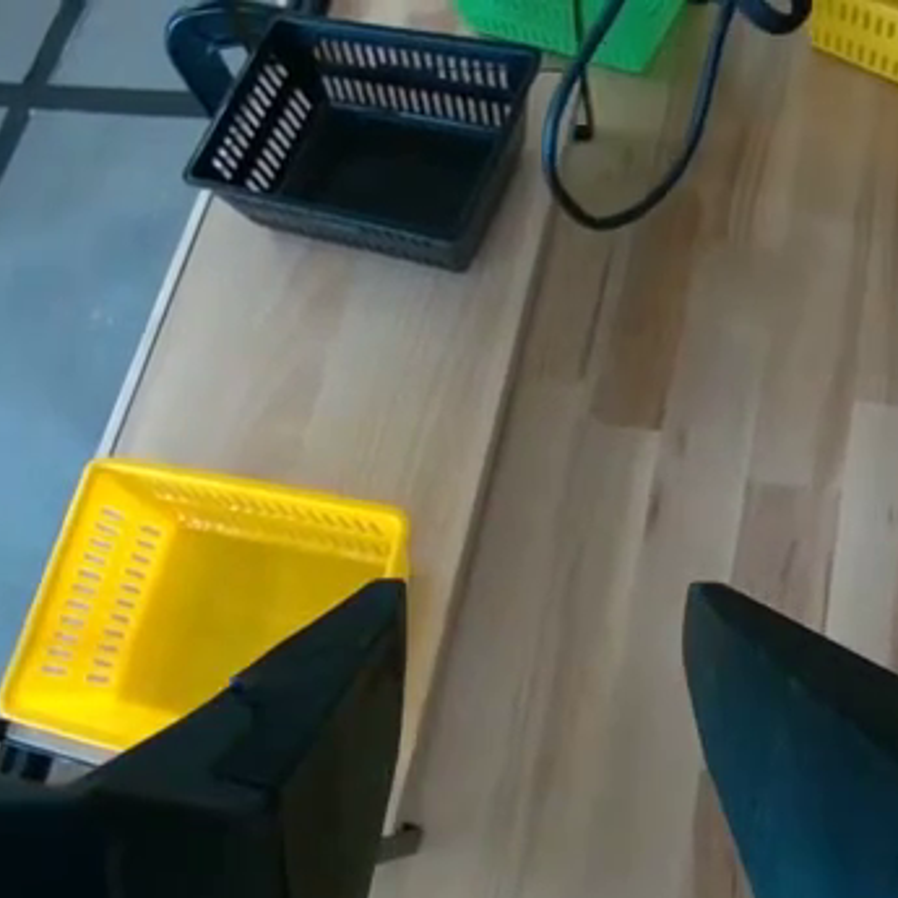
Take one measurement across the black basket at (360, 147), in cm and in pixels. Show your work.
Actual span ≈ 15.6 cm
Edge pixels: (230, 98), (514, 164)
Span in pixels = √((514 − 230)² + (164 − 98)²) = 292 px
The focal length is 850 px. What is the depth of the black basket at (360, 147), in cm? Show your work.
Distance from the camera = focal length × actual span ÷ span in pixels = 850 × 15.6 ÷ 292 = 45.4 cm
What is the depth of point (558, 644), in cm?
40.4
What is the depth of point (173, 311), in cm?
47.3
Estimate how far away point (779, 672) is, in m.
0.08
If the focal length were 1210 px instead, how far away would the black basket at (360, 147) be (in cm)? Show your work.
Distance from the camera = focal length × actual span ÷ span in pixels = 1210 × 15.6 ÷ 292 = 64.6 cm
